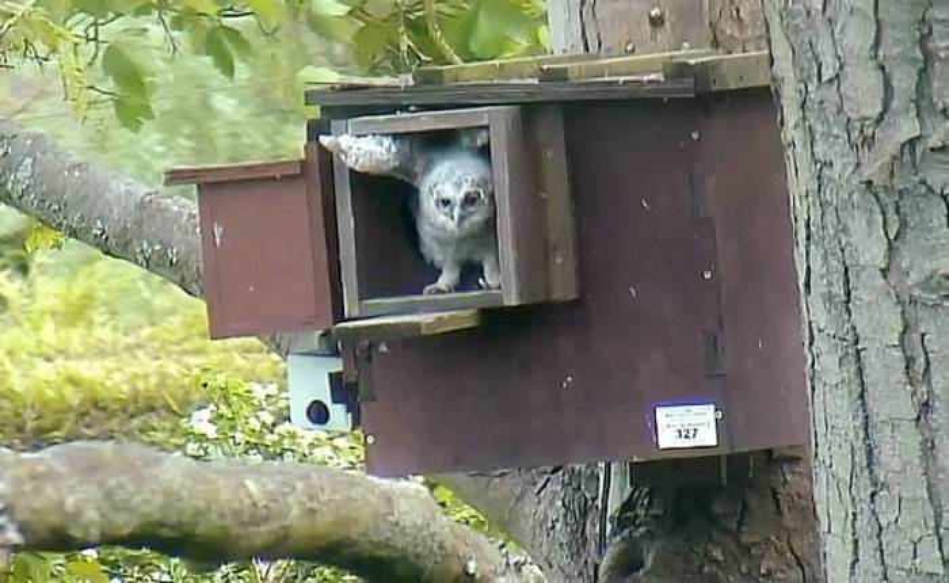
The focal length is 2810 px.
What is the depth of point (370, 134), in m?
3.801
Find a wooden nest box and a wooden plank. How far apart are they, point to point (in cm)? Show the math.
Wooden nest box: pixel (578, 269), depth: about 382.1 cm
Wooden plank: pixel (502, 94), depth: about 372.1 cm
Offset in the image plane: about 25.4 cm
Depth offset = 382.1 - 372.1 = 10.0 cm
Distance = sqrt(offset in the image plane^2 + depth offset^2) = sqrt(25.4^2 + 10.0^2) = 27.3 cm
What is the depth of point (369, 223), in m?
3.957
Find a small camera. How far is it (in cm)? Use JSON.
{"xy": [320, 393], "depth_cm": 418.6}
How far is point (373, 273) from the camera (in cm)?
392.0
